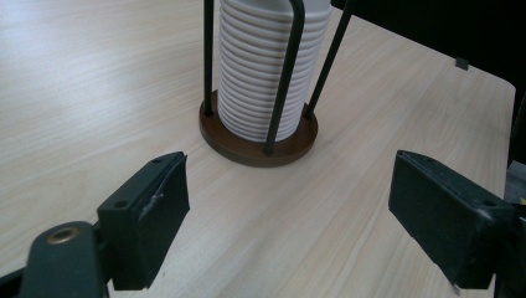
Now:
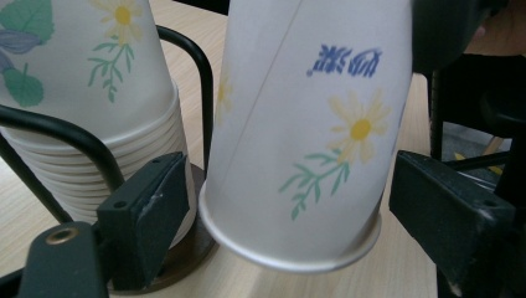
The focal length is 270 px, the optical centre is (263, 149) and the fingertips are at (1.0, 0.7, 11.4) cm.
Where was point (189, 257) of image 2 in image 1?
[298, 147]
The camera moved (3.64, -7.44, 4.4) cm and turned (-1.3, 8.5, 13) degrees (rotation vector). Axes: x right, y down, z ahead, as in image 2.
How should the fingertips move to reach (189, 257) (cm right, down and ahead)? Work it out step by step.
Match in image 1: (298, 147)
Lens distortion: small
Without the rotation = (298, 147) rotated by (1.3, -8.5, -13) degrees = (256, 138)
Disparity in y = 138 - 257 = -119 px
Pixels from centre = 138 - 149 = -11 px
Depth = (focal length * move down - pixels from centre * move ahead) / disparity = (270 * (-7.44) - (-11) * 4.4) / (-119) = (-2008.8 - (-48.4)) / (-119) = -1960.4 / (-119) = 16.5 cm
Right of the camera = (x - centre x) * depth / focal length = (189 - 263) * 16.5 / 270 = -4.5 cm
Down from the camera = (y - centre y) * depth / focal length = (257 - 149) * 16.5 / 270 = 6.6 cm
Offset = (right, down, depth) - fingertips = (-4.5, 6.6, 16.5) - (1.0, 0.7, 11.4) = (-5.5, 5.9, 5.1) cm
Would the fingertips close on that exact spot? no
